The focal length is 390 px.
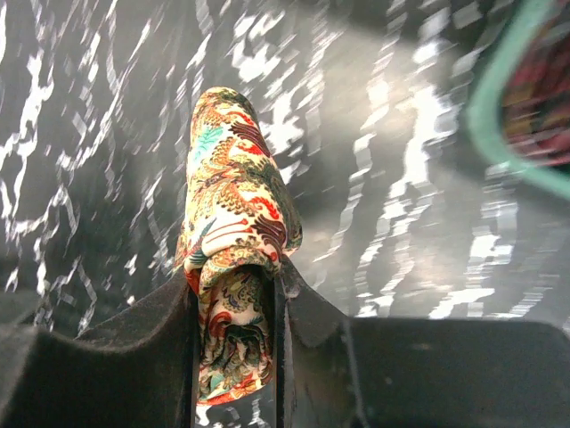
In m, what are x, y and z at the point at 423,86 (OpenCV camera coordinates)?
(0.091, -0.084, 0.262)

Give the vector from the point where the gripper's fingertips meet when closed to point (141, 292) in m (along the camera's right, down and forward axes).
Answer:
(-0.111, 0.050, 0.188)

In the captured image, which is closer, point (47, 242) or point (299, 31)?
point (299, 31)

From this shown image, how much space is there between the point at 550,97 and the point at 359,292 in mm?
172

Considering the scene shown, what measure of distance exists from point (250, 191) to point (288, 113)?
0.616 ft

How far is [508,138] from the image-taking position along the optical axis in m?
0.19

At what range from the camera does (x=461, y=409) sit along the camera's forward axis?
0.03 m

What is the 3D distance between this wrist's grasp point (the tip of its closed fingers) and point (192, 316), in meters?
0.05

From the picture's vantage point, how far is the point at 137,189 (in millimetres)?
316

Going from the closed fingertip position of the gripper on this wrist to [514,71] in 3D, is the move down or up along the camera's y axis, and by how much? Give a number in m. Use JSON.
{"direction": "up", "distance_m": 0.084}

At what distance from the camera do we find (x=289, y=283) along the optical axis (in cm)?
11.0

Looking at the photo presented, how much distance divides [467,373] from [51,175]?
1.226 feet

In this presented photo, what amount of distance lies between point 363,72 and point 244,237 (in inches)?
8.23

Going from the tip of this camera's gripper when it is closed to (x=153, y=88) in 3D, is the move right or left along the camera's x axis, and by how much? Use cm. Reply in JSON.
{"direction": "left", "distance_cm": 8.5}

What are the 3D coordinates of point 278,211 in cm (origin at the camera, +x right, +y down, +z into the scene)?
(-0.2, -0.1, 10.8)

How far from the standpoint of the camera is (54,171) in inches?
12.87

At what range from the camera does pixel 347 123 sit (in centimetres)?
27.6

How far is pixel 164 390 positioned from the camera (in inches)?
2.67

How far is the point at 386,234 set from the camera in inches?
11.29

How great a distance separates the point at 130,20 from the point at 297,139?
0.16 m

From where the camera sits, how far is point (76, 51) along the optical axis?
301mm

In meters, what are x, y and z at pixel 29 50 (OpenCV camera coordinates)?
(-0.214, -0.137, 0.308)

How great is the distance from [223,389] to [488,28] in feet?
0.86

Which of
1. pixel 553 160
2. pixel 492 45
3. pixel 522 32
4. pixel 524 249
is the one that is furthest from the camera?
pixel 524 249

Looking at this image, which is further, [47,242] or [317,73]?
[47,242]

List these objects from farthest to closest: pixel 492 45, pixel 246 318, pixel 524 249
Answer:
1. pixel 524 249
2. pixel 492 45
3. pixel 246 318

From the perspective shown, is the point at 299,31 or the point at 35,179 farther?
the point at 35,179
